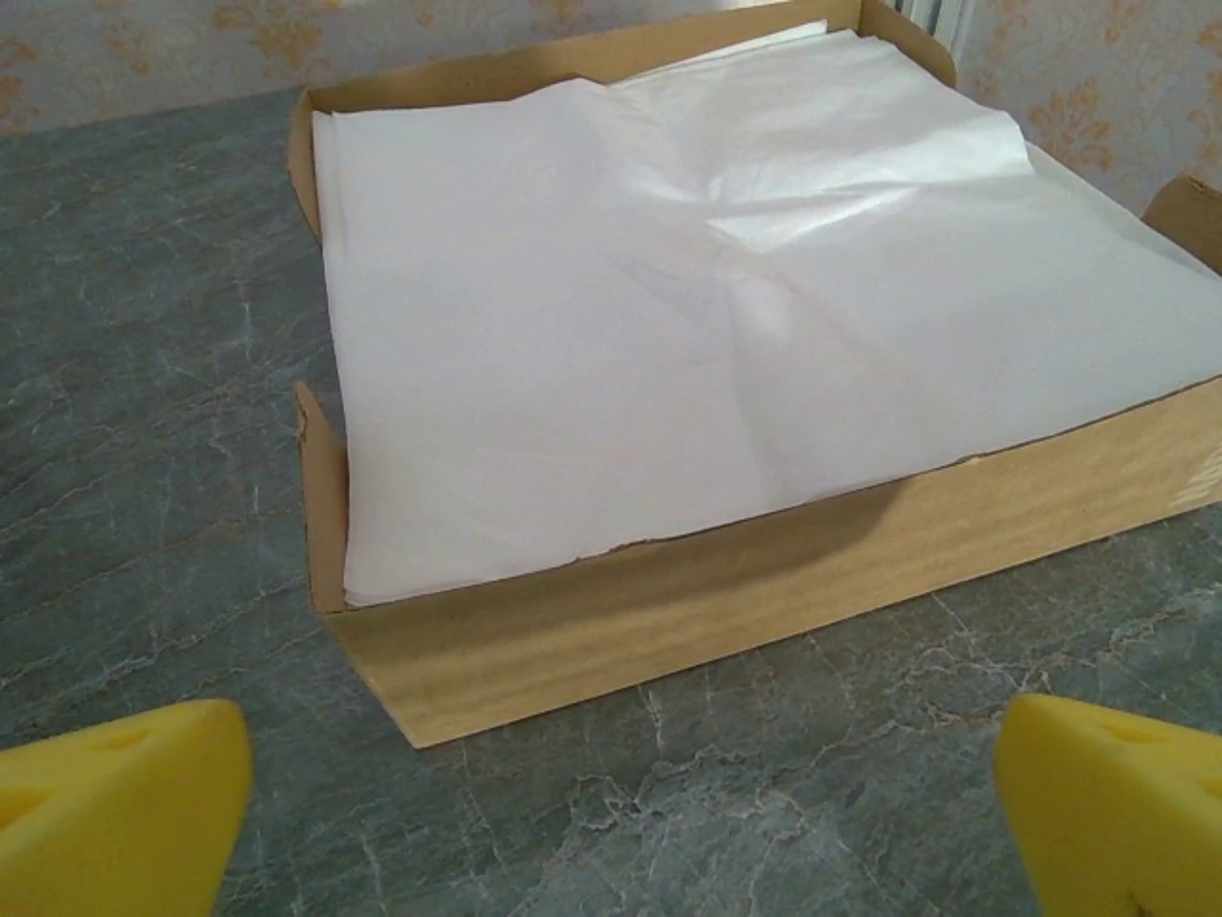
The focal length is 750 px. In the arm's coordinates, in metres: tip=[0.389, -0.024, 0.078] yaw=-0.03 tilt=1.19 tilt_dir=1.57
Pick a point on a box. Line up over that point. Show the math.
Box: at (631, 640)
Spot straight below the gripper: (649, 864)
Gap right in the picture ≈ -0.001 m
Gap up in the picture ≈ 0.035 m
Picture right, in the arm's axes = (cos(yaw), sin(yaw)) = (cos(-0.03), sin(-0.03)) = (1.000, -0.030)
Picture up, in the arm's axes = (-sin(yaw), cos(yaw)) = (0.030, 1.000)
Move = gap right × picture right + gap up × picture up = -0.001 × (1.000, -0.030) + 0.035 × (0.030, 1.000) = (0.000, 0.035) m
Target = tip + move = (0.389, -0.024) + (0.000, 0.035) = (0.389, 0.011) m
Distance to move = √(0.000² + 0.035²) = 0.035 m
Lined up before moving (within 0.02 m)? 0.035 ≥ 0.02, so no
